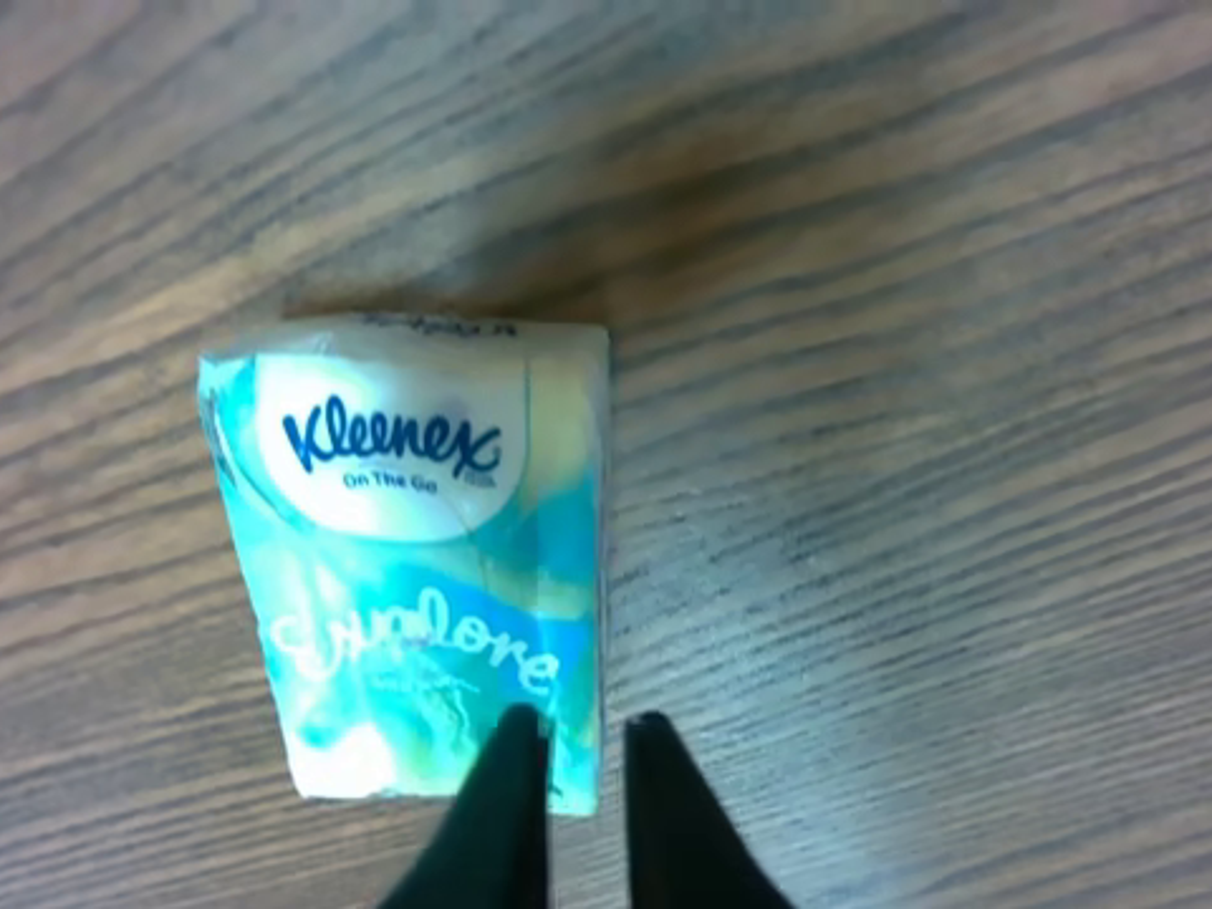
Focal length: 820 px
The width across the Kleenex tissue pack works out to 2.0 inches.
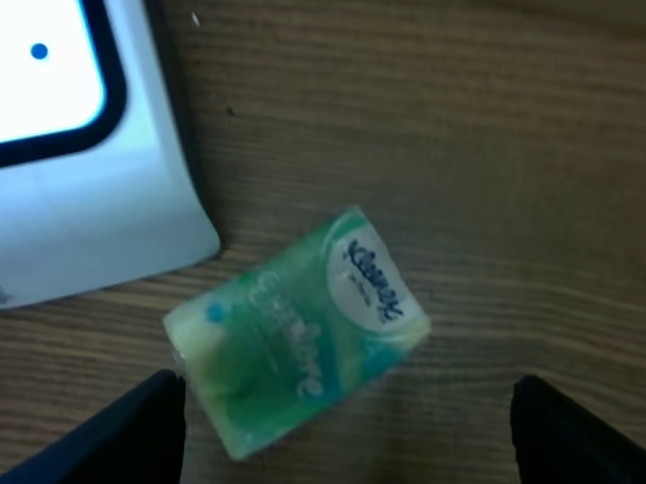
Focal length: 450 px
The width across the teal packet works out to 2.0 inches.
